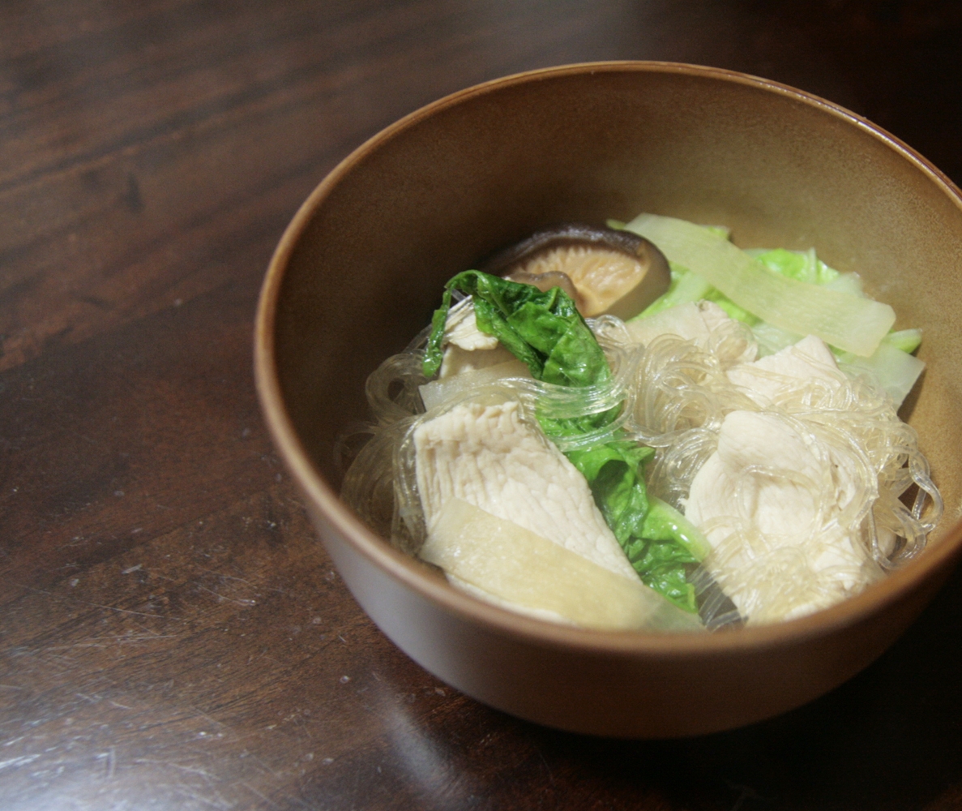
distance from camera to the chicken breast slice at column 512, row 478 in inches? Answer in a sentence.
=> The distance from the camera to the chicken breast slice at column 512, row 478 is 8.3 in.
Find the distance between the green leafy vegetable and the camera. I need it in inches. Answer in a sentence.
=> Along the camera's viewing axis, the green leafy vegetable is 8.4 in out.
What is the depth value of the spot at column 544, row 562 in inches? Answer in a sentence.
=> The picture puts the spot at column 544, row 562 at a depth of 7.5 in.
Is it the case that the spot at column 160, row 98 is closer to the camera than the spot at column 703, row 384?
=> nope
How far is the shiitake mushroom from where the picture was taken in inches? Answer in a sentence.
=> Seen from the camera, the shiitake mushroom lies at a depth of 10.0 in.
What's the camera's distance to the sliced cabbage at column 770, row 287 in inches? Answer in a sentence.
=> From the lens, the sliced cabbage at column 770, row 287 is about 9.8 in away.
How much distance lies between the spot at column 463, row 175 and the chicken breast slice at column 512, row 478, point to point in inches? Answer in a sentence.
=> Measured in 3D, the distance from the spot at column 463, row 175 to the chicken breast slice at column 512, row 478 is 2.8 in.
